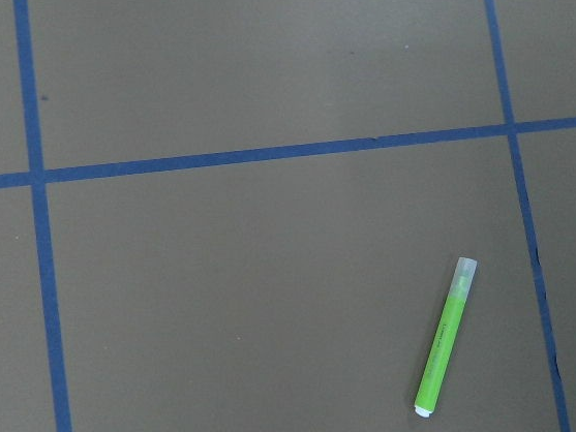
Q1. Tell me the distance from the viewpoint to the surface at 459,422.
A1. 41cm

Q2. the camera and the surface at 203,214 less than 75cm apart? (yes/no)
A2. yes

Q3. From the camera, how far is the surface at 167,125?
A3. 38cm

